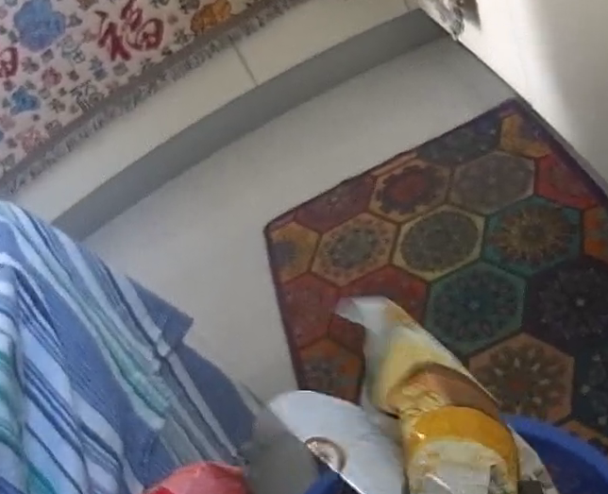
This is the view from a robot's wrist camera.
Is the surface at (x=48, y=1) more remote from the camera than the surface at (x=134, y=129)?
[A] Yes
[B] No
-> [B] No
What's the z-distance of the surface at (x=4, y=394) from the camera?
[A] 202.9 cm
[B] 25.7 cm
[C] 101.9 cm
[D] 51.2 cm
-> [B] 25.7 cm
What's the range from the camera to the surface at (x=23, y=10)?
[A] 135.8 cm
[B] 201.0 cm
[C] 62.0 cm
[D] 91.8 cm
-> [D] 91.8 cm
Quick one: depth of the surface at (x=206, y=134)?
[A] 26.2 cm
[B] 119.9 cm
[C] 56.0 cm
[D] 12.2 cm
-> [B] 119.9 cm
Say how much deeper the surface at (x=443, y=54) sits than the surface at (x=497, y=447).
[A] 47.2 cm
[B] 102.6 cm
-> [B] 102.6 cm
Tell me how far it is between the surface at (x=48, y=1) and the surface at (x=443, y=54).
[A] 77.4 cm
[B] 52.9 cm
[C] 24.7 cm
[D] 36.2 cm
-> [A] 77.4 cm
